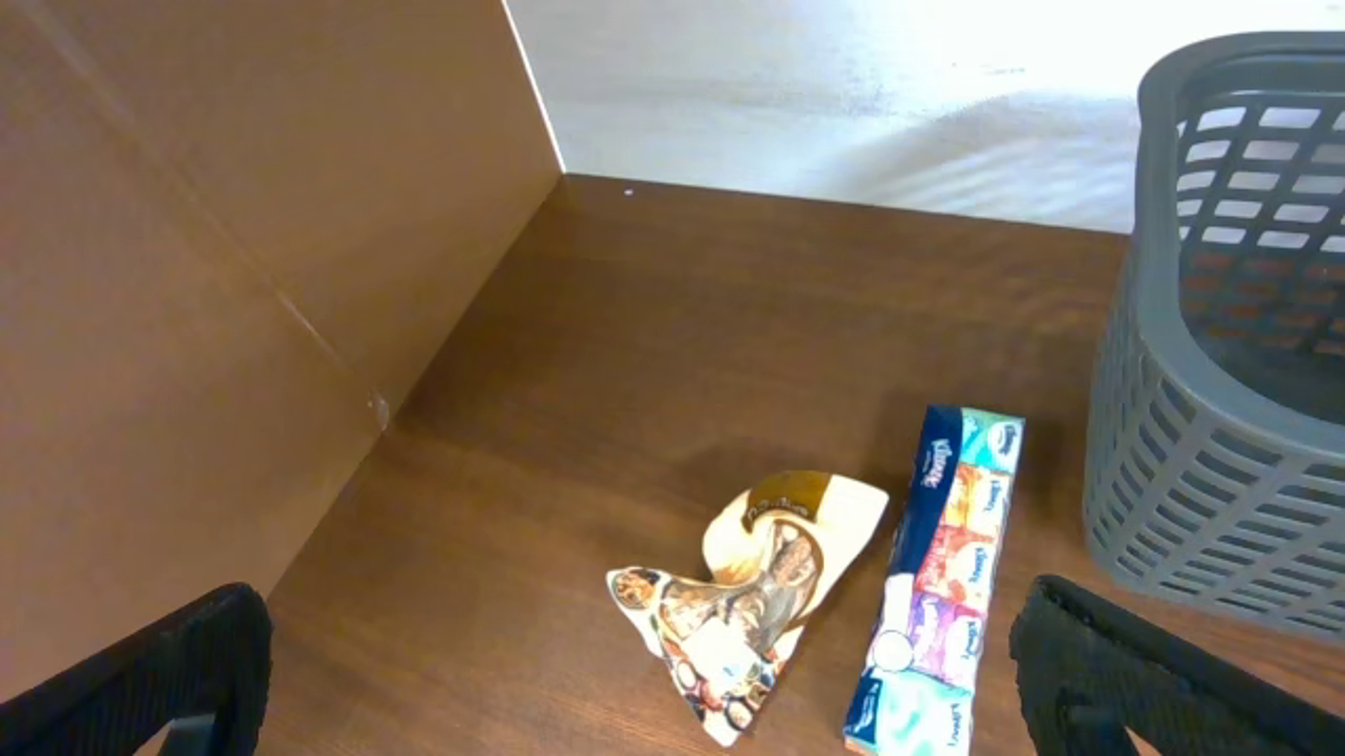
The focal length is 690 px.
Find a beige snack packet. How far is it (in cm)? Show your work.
Pixel: (787, 536)
Opposite edges: (665, 662), (881, 509)
Size in pixels = sqrt((881 - 665)**2 + (662 - 509)**2) = 265 px
Physical size ~ 19.7 cm
Depth = focal length * physical size / size in pixels = 690 * 19.7 / 265 = 51.3 cm
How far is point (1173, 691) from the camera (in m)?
0.069
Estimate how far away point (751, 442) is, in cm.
62.6
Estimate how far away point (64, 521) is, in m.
0.459
